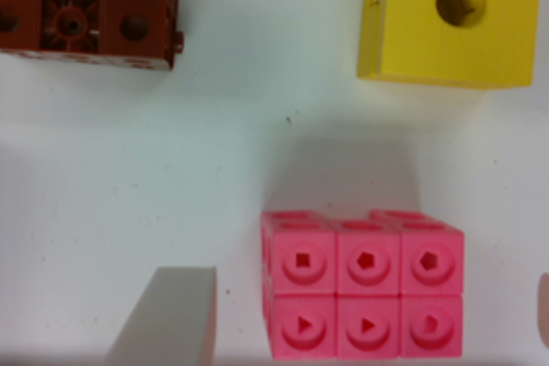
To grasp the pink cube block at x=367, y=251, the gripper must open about 1.9cm.
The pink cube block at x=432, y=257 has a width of 1.9cm.
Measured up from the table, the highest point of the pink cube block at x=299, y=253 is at 3.9cm.
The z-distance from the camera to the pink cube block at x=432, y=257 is 19.0cm.
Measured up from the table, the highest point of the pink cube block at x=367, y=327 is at 3.9cm.
